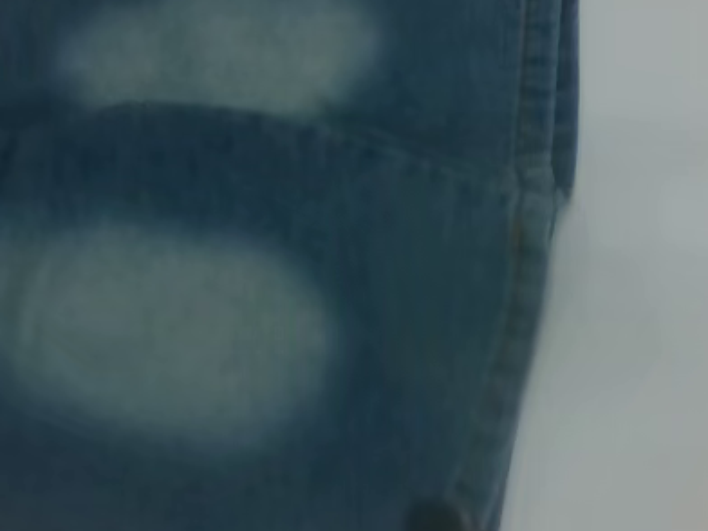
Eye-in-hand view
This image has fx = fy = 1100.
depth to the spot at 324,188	48 cm
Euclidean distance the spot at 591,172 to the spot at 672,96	6 cm
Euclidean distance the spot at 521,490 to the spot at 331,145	17 cm
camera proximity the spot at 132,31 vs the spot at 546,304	The spot at 546,304
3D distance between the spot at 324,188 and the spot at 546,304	11 cm
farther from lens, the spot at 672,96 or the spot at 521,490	The spot at 672,96
